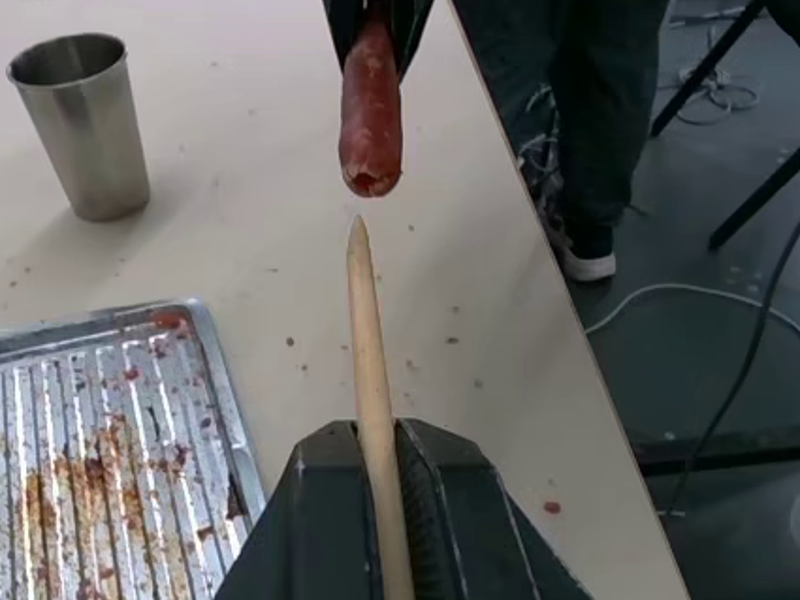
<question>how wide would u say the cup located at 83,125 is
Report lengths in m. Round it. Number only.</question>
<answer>0.05</answer>
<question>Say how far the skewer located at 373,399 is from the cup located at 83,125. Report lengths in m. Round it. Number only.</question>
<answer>0.34</answer>
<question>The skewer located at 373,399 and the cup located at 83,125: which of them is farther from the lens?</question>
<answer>cup</answer>
